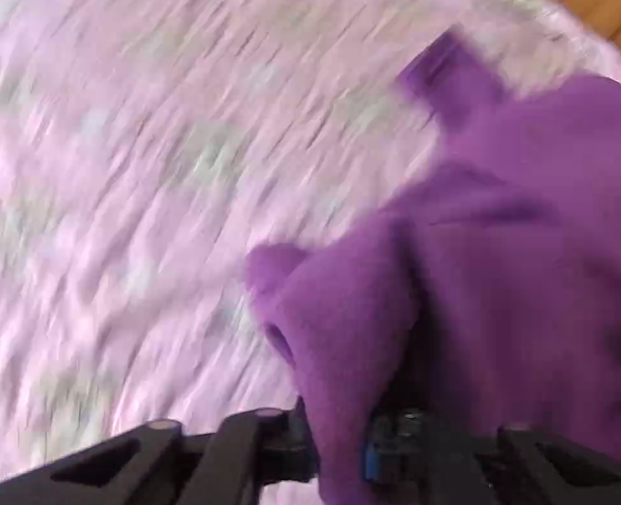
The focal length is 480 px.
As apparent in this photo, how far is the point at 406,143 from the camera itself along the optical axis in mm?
342

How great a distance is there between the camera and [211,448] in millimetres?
85

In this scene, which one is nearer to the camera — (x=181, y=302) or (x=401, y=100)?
(x=181, y=302)

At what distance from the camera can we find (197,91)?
31.5cm

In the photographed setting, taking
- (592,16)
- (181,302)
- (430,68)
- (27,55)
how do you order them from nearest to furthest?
1. (181,302)
2. (27,55)
3. (430,68)
4. (592,16)

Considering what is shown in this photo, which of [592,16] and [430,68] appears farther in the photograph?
[592,16]

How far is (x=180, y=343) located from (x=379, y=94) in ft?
0.791

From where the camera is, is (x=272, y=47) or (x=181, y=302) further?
(x=272, y=47)

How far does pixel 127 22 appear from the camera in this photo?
33.2 cm

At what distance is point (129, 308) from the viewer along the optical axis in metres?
0.235

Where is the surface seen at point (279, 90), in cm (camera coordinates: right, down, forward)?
(-2.3, -11.7, 33.4)

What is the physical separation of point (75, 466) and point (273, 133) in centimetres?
26.7

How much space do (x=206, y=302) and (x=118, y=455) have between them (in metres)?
0.168

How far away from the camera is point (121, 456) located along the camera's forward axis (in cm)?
8.3

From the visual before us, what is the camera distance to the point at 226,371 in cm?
23.7

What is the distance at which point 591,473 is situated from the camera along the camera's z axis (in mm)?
70

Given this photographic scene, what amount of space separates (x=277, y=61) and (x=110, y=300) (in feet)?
0.716

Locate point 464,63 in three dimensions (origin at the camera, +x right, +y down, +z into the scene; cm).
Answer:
(13.9, -17.7, 40.4)

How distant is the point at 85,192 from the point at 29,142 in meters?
0.061

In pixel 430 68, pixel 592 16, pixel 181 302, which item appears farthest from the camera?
pixel 592 16

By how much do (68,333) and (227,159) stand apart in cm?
14.2

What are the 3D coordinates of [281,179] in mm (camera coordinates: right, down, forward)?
(-18, -46, 298)

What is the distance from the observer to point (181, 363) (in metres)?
0.235
